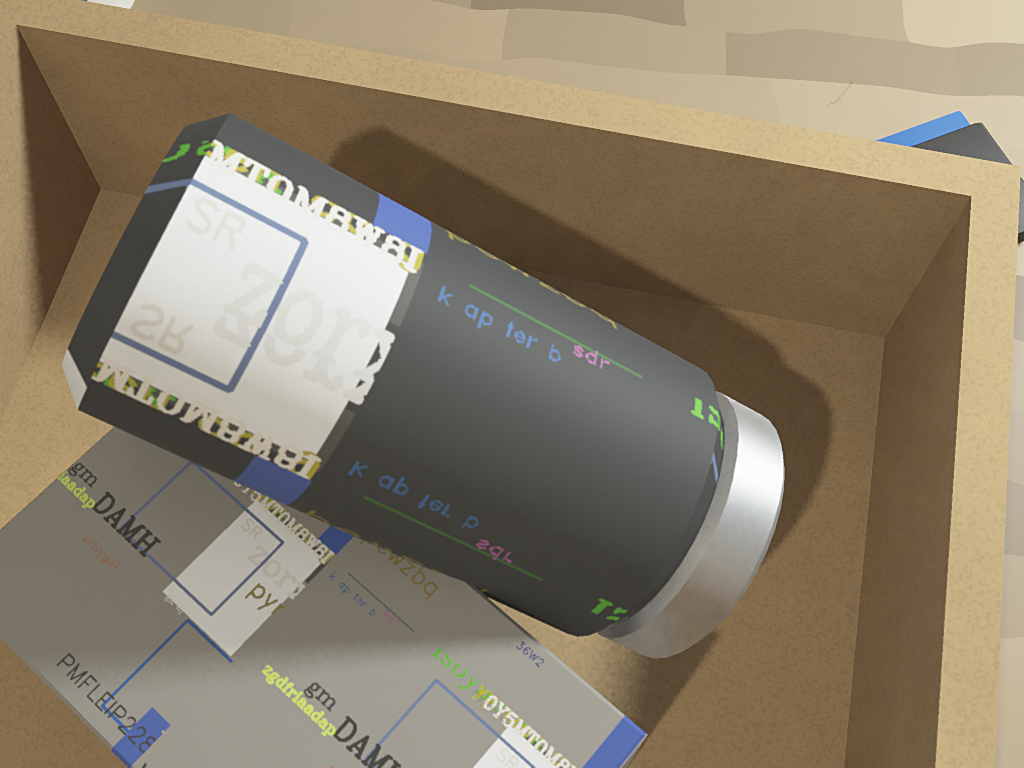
1. What is the direct line distance between the jar seen at (424, 396) and point (934, 210)?
(a) 30.8 centimeters
(b) 14.9 centimeters
(c) 63.5 centimeters
(b) 14.9 centimeters
2. Which of these is closer to the viewer: the jar seen at (424, 396) or point (839, 80)?
(a) the jar seen at (424, 396)
(b) point (839, 80)
(a) the jar seen at (424, 396)
3. Which sits closer to the camera, point (940, 366) or point (152, 187), in this frame?
(a) point (940, 366)
(b) point (152, 187)
(b) point (152, 187)
4. Estimate the camera's range to point (302, 696).
(a) 11.0 centimeters
(b) 23.1 centimeters
(c) 5.2 centimeters
(b) 23.1 centimeters
